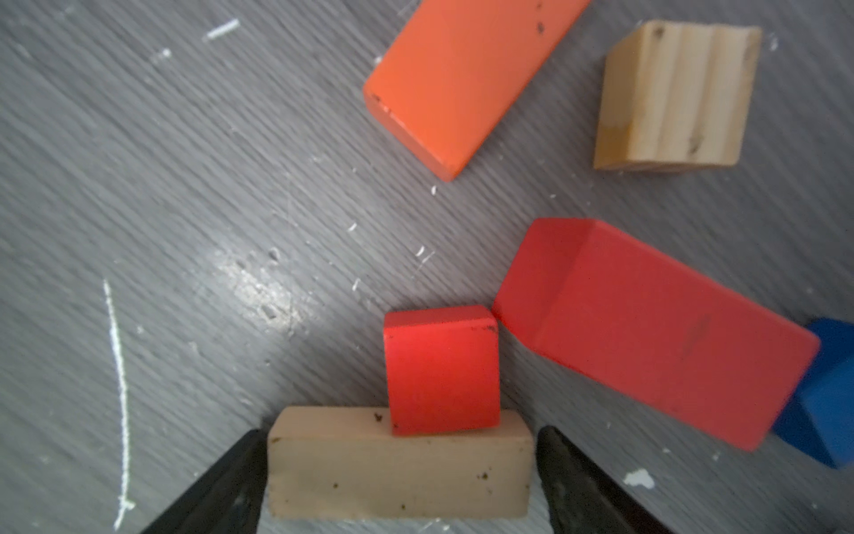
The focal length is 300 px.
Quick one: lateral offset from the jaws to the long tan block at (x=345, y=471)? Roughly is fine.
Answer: 18 millimetres left or so.
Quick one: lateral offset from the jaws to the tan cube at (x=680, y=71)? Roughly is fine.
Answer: 63 millimetres right or so.
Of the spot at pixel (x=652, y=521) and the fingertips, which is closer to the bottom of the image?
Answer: The spot at pixel (x=652, y=521) is nearer the bottom of the image than the fingertips.
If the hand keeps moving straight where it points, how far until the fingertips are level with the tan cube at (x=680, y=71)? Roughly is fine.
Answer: Close to 19 millimetres.
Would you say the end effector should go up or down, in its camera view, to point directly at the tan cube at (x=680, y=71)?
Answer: In the picture, up.
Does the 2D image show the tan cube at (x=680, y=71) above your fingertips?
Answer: Yes.
